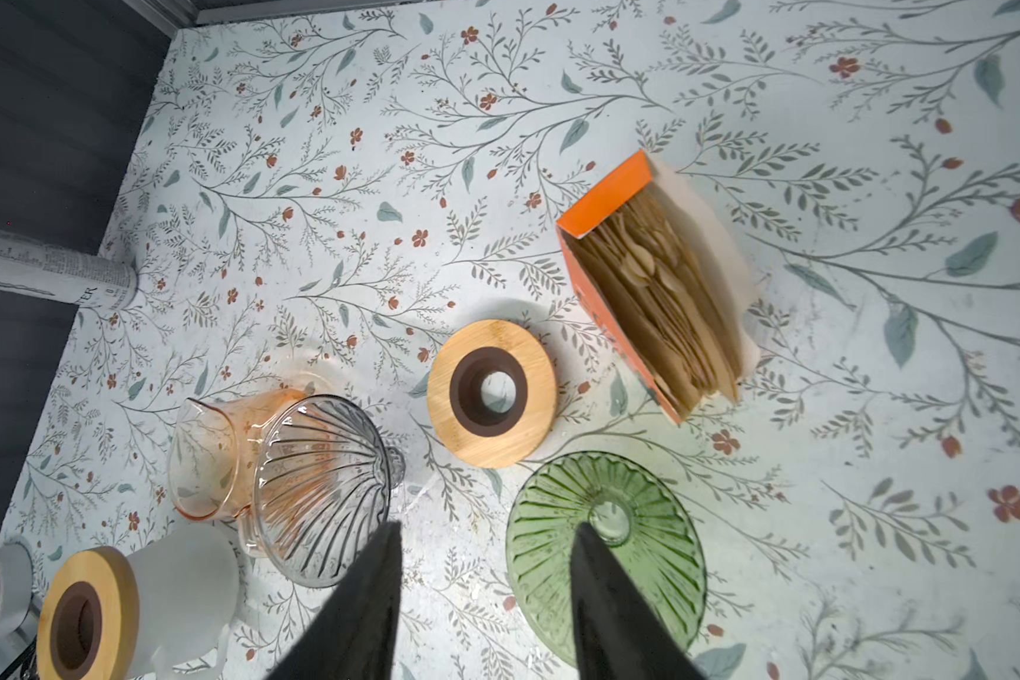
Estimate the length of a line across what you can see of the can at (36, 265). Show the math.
True size: about 5.5 cm
Edge pixels: (31, 296), (41, 242)
Apparent size = sqrt((41 - 31)^2 + (296 - 242)^2) = 55 px
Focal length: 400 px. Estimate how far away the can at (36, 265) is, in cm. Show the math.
Depth = focal length * true size / apparent size = 400 * 5.5 / 55 = 40.0 cm
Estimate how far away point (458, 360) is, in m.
0.299
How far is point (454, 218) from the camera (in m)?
0.355
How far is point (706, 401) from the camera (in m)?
0.258
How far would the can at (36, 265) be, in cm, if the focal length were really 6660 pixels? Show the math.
Depth = focal length * true size / apparent size = 6660 * 5.5 / 55 = 666.0 cm
